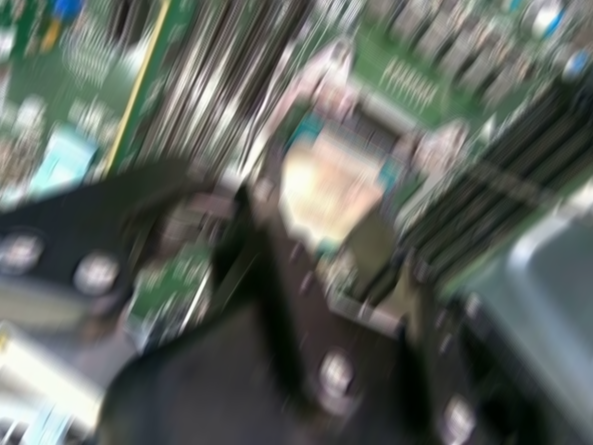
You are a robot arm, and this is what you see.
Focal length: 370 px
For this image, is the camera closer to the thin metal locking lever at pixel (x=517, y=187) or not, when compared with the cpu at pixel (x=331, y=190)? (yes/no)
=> yes
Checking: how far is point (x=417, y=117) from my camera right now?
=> about 14.1 cm
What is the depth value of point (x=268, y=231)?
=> about 8.8 cm
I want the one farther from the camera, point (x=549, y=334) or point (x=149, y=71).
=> point (x=549, y=334)
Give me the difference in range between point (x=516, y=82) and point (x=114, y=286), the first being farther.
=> about 7.1 cm
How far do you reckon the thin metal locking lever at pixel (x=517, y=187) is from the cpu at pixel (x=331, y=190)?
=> about 6.4 cm
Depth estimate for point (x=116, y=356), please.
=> about 6.1 cm
